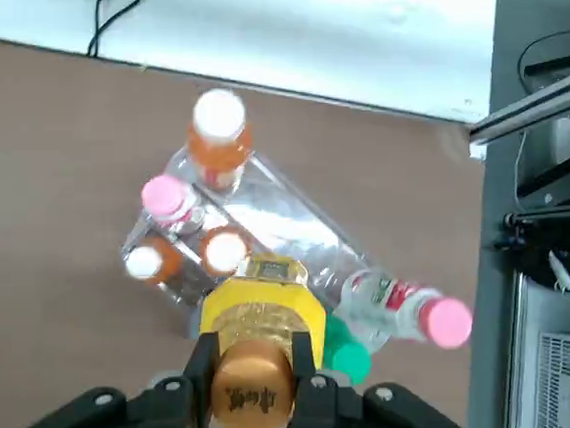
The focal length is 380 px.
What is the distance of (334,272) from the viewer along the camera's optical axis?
1.684 ft

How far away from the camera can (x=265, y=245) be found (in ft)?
1.615

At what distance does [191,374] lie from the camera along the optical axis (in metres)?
0.117

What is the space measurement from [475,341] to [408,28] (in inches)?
50.12

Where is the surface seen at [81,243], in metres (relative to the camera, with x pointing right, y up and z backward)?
(-0.342, -0.049, -0.628)

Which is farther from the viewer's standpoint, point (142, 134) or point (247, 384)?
point (142, 134)

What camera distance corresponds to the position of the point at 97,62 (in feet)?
2.165

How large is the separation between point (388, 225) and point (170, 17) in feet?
1.838

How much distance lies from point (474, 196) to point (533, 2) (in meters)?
1.480

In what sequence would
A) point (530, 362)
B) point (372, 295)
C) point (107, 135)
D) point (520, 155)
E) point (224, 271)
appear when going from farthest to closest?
point (520, 155) → point (530, 362) → point (107, 135) → point (372, 295) → point (224, 271)

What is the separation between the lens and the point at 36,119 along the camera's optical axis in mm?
634

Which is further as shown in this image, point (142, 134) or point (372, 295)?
point (142, 134)

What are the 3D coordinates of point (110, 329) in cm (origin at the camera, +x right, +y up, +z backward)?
(-29.1, -19.3, -62.3)

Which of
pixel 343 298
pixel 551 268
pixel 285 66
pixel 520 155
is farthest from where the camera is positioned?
pixel 520 155

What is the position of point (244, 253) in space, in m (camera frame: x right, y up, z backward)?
(-0.041, -0.039, -0.380)

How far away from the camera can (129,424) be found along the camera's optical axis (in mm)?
94

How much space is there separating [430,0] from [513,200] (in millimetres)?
1133

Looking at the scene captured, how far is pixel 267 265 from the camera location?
23.9cm

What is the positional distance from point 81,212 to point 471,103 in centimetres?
77.4

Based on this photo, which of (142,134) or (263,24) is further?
(263,24)

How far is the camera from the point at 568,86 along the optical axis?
532mm

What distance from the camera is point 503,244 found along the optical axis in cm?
151.6

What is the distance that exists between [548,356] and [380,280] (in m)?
1.411
